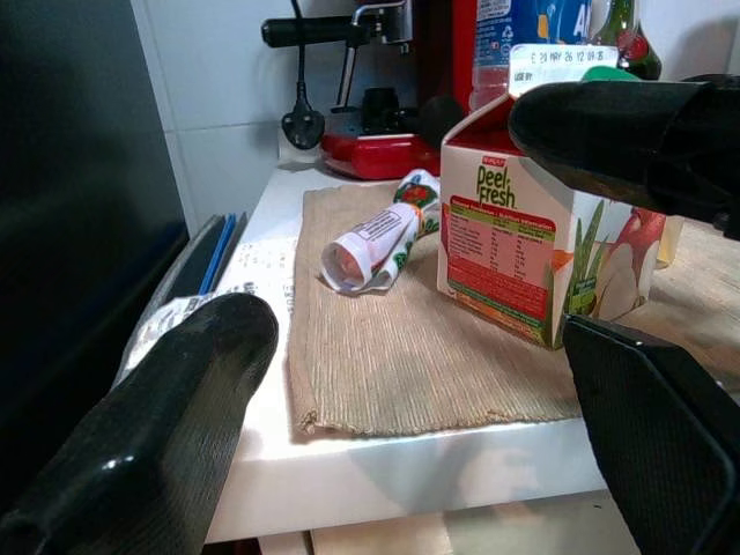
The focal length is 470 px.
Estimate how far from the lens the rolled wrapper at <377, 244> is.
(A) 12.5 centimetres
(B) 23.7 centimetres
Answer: B
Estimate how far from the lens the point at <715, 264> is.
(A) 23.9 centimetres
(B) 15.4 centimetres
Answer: A
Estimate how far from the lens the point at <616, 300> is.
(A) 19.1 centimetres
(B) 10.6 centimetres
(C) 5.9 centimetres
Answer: A
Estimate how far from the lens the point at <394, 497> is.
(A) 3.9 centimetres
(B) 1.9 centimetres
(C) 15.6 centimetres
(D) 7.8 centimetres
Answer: C
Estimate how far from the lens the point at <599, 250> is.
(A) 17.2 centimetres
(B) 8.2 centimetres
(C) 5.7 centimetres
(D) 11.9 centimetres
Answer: A
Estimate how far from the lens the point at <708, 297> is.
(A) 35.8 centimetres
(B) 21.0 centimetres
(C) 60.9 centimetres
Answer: B
